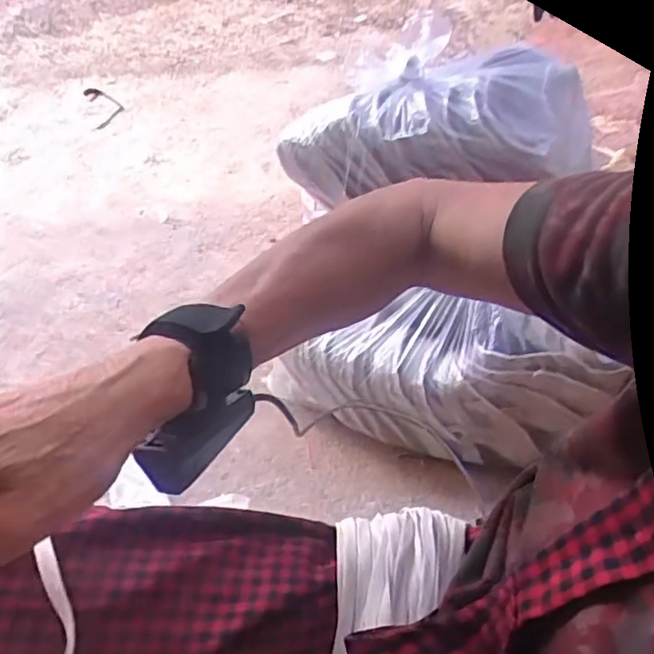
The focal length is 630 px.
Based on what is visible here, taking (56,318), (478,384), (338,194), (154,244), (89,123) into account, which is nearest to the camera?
(478,384)

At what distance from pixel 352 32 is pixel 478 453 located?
214.6 cm

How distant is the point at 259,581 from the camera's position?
1.163ft

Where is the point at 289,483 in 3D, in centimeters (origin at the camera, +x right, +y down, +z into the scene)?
(-5.5, 23.4, 94.5)

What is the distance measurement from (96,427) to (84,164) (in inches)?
71.26

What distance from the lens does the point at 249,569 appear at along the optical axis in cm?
36.0

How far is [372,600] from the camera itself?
354mm

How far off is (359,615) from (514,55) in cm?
78.5

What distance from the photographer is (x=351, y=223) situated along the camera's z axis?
14.01 inches

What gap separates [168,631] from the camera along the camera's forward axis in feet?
1.084

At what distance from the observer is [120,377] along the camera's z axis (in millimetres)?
278

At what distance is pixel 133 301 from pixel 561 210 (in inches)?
44.86

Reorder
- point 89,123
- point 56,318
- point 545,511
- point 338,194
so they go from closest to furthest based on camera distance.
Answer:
point 545,511, point 338,194, point 56,318, point 89,123

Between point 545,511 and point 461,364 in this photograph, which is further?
point 461,364

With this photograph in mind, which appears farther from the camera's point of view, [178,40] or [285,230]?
[178,40]

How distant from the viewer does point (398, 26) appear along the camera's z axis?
2.482m

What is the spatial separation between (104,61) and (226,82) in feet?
1.899

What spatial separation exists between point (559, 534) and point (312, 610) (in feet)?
0.487

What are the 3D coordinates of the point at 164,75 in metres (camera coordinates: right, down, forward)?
(-0.597, -0.926, 2.326)

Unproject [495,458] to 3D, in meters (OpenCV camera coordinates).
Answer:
(0.242, 0.188, 0.906)

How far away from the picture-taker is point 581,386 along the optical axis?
2.582ft

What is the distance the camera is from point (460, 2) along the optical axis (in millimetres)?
2577

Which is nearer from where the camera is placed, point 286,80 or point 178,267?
point 178,267
